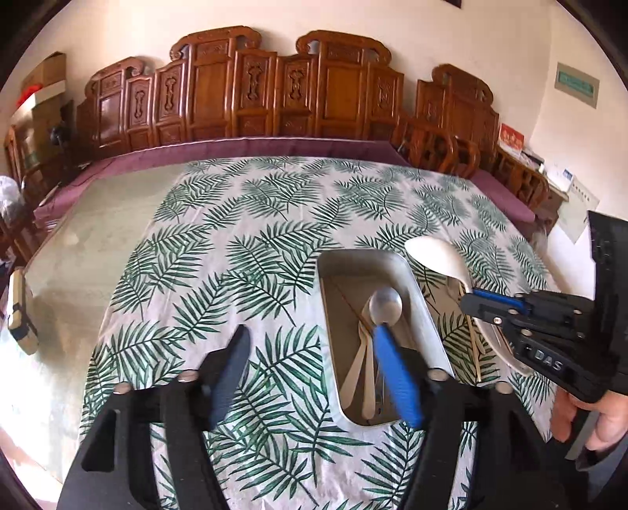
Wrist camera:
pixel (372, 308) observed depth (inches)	11
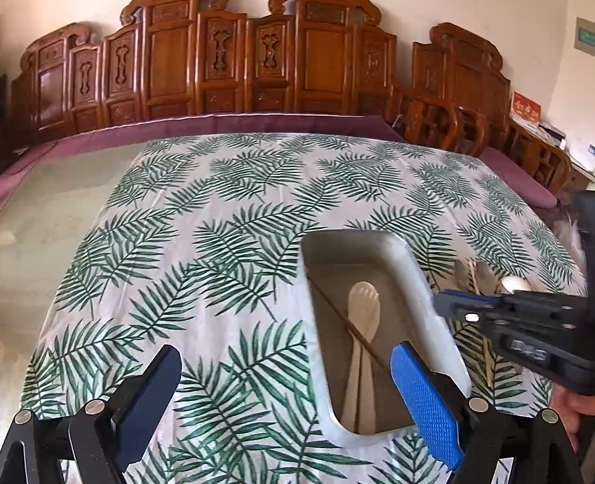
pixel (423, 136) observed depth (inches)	38
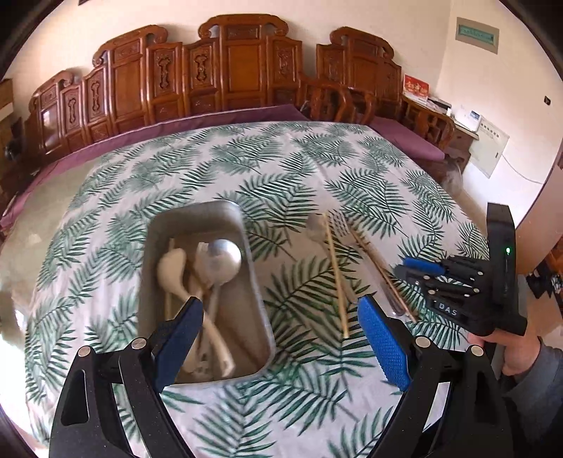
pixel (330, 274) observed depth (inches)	11
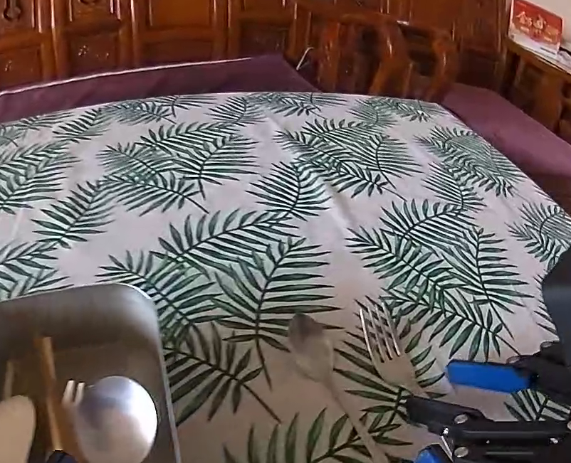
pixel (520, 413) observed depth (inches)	10
